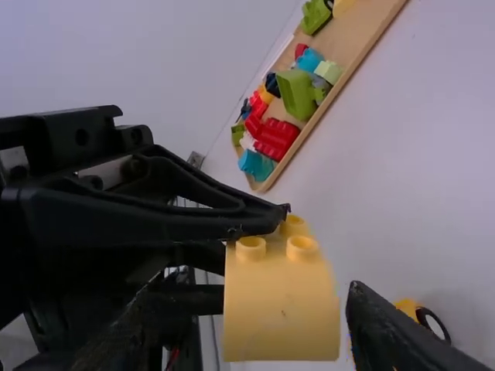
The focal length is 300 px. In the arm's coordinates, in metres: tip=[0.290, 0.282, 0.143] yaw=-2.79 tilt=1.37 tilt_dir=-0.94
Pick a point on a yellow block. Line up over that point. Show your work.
Yellow block: at (281, 312)
Going straight down, the gripper lands: right of the image
Gap right in the image ≈ 0.015 m, after correcting for the viewing angle (in raw pixels, the point is left of the landing spot)
Gap up in the image ≈ -0.009 m
Image right, in the arm's axes = (cos(yaw), sin(yaw)) = (cos(-2.79), sin(-2.79)) = (-0.939, -0.344)
Image up, in the arm's axes = (-sin(yaw), cos(yaw)) = (0.344, -0.939)
Move = gap right · image right + gap up · image up = 0.015 · (-0.939, -0.344) + (-0.009) · (0.344, -0.939) = (-0.017, 0.003) m
New position = tip + move = (0.290, 0.282) + (-0.017, 0.003) = (0.273, 0.285) m
Length of the move = √((-0.017)² + 0.003²) = 0.017 m
Already lined up (within 0.02 m)? 0.017 < 0.02, so yes
